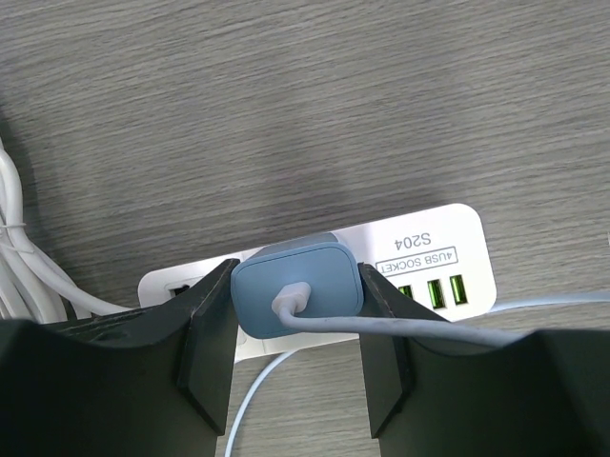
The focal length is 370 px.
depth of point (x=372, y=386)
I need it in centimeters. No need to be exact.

The z-distance from the camera to point (x=372, y=386) is 11 cm.

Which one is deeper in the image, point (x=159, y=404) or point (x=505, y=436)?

As for point (x=505, y=436) and point (x=159, y=404), the farther away is point (x=159, y=404).

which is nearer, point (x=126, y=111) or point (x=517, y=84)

The nearer to the camera, of point (x=126, y=111) and point (x=517, y=84), is point (x=517, y=84).

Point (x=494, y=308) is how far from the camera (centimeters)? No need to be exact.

The camera sees point (x=494, y=308) at a depth of 18 cm.

